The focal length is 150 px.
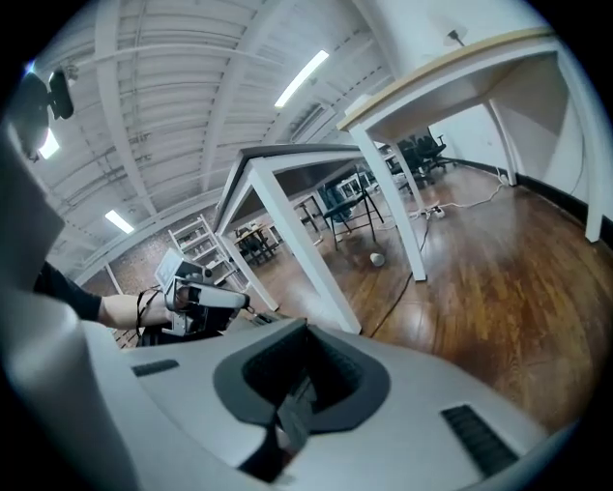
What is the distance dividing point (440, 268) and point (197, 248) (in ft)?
13.719

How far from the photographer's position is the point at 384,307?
1.896 feet

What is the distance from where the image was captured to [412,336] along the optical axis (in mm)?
388

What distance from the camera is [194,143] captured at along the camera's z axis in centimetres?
207.4

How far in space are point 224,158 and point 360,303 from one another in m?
4.039

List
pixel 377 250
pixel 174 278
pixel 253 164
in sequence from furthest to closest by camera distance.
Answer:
pixel 377 250 → pixel 253 164 → pixel 174 278

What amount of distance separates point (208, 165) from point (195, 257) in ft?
7.073

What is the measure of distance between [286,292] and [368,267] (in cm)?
74.7

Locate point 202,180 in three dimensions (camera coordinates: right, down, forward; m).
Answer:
(-2.628, -1.644, 3.036)

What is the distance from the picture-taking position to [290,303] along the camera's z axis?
107.7 cm

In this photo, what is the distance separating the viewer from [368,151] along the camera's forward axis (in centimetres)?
45.8

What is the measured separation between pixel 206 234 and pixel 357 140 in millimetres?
3803

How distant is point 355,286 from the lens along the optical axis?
2.735ft

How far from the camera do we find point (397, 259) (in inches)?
32.48

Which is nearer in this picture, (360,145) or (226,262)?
(360,145)

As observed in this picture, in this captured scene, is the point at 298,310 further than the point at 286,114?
No

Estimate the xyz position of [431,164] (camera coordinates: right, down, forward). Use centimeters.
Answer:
(279.1, -179.1, 238.8)

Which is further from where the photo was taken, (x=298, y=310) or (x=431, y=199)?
(x=431, y=199)

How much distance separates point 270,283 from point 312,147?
153.0 cm

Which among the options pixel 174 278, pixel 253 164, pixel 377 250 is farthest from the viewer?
pixel 377 250

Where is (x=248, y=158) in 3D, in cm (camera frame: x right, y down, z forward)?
(-16.2, -24.3, 35.8)

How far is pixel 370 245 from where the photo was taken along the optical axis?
121.9 cm

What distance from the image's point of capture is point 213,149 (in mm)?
2303
